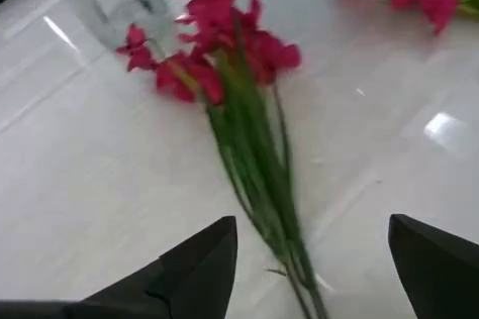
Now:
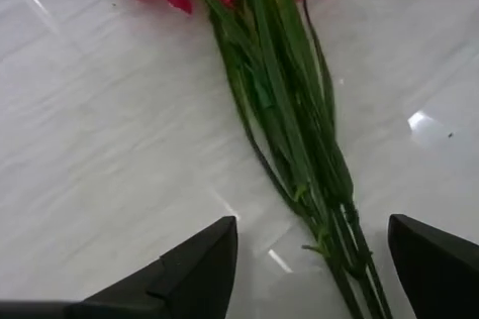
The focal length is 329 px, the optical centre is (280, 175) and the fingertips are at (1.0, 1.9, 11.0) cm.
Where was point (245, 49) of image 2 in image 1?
[229, 134]
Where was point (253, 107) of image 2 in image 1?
[238, 175]
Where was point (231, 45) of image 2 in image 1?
[221, 128]
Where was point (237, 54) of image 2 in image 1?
[225, 135]
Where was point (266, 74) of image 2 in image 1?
[242, 152]
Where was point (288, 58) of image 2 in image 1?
[256, 141]
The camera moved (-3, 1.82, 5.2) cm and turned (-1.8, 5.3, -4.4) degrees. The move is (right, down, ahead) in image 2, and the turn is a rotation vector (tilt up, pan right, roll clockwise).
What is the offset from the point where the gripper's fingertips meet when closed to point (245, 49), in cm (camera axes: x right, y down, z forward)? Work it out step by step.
Match in image 1: (229, 134)
Lens distortion: small
With the camera's turn undone = (229, 134) rotated by (1.8, -5.3, 4.4) degrees = (201, 118)
Parallax in y = 118 − 49 = 69 px
Pixels from centre = 118 − 175 = -57 px
Depth = (focal length × move down − pixels from centre × move ahead) / parallax = (329 × 1.82 − (-57) × 5.2) / 69 = (598.78 − (-296.4)) / 69 = 895.18 / 69 = 13.0 cm
Right of the camera = (x − centre x) × depth / focal length = (245 − 280) × 13.0 / 329 = -1.4 cm
Down from the camera = (y − centre y) × depth / focal length = (49 − 175) × 13.0 / 329 = -5.0 cm
From the fingertips = (right, down, depth) − fingertips = (-1.4, -5.0, 13.0) − (1.0, 1.9, 11.0) = (-2.4, -6.9, 2.0) cm
If I closed now, would that point be between the fingertips? no
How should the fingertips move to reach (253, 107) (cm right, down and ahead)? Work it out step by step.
Match in image 1: (238, 175)
Lens distortion: small
With the camera's turn undone = (238, 175) rotated by (1.8, -5.3, 4.4) degrees = (207, 160)
Parallax in y = 160 − 107 = 53 px
Pixels from centre = 160 − 175 = -15 px
Depth = (focal length × move down − pixels from centre × move ahead) / parallax = (329 × 1.82 − (-15) × 5.2) / 53 = (598.78 − (-78)) / 53 = 676.78 / 53 = 12.8 cm
Right of the camera = (x − centre x) × depth / focal length = (253 − 280) × 12.8 / 329 = -1.1 cm
Down from the camera = (y − centre y) × depth / focal length = (107 − 175) × 12.8 / 329 = -2.6 cm
From the fingertips = (right, down, depth) − fingertips = (-1.1, -2.6, 12.8) − (1.0, 1.9, 11.0) = (-2.1, -4.5, 1.8) cm
If I closed now, would that point be between the fingertips? no
